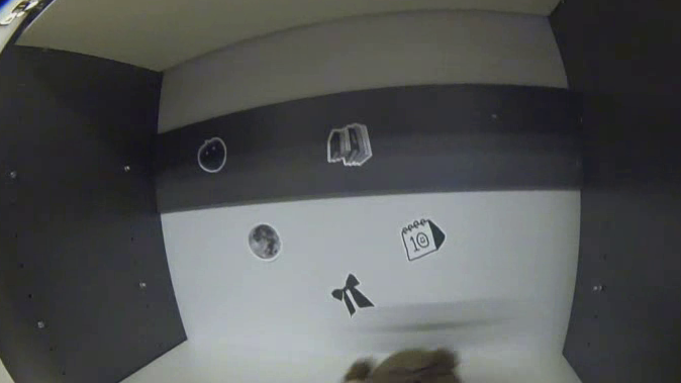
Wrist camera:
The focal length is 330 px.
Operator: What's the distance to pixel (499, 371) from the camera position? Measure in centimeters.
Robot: Depth: 25.6 cm.
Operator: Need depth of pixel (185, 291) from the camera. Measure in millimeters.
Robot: 379 mm, roughly.
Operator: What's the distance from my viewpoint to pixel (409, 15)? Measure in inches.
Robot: It's roughly 11.9 in from the lens.
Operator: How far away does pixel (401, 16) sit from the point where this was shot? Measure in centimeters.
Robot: It's about 30.4 cm away.
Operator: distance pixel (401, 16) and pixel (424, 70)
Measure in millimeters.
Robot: 85 mm
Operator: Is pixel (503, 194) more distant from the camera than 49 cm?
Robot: no
